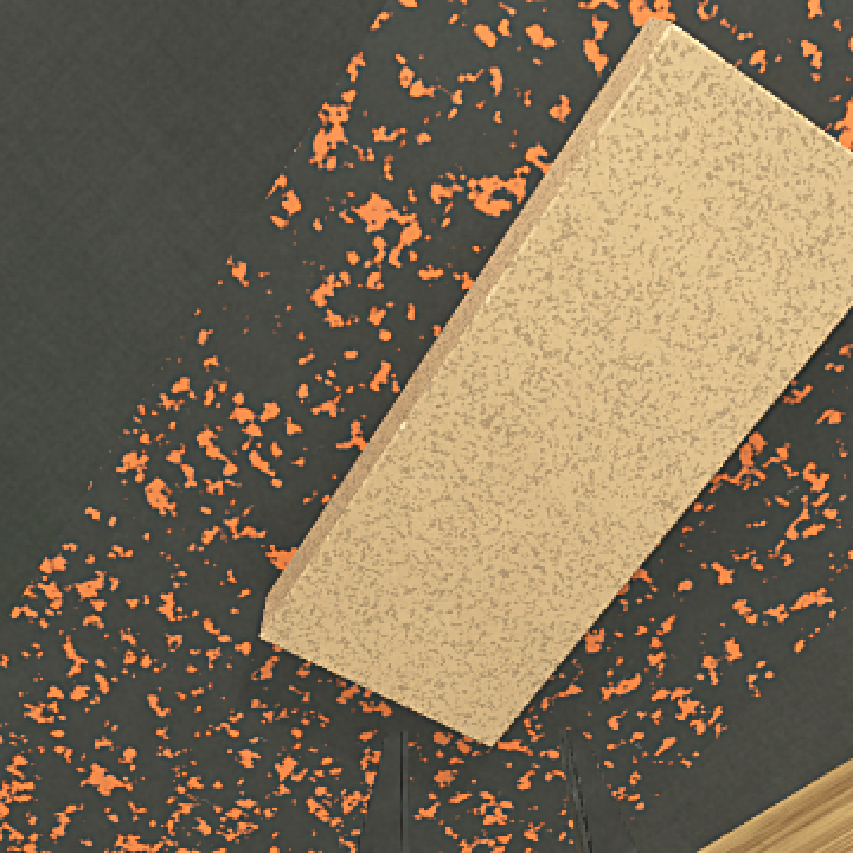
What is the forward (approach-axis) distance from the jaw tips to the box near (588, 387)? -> 12.6 centimetres
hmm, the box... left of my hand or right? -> right
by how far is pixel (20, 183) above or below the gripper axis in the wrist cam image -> up 4.9 centimetres
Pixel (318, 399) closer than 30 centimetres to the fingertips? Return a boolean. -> true
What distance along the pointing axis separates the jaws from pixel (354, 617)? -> 12.4 centimetres
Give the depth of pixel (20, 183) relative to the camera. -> 26.8 centimetres
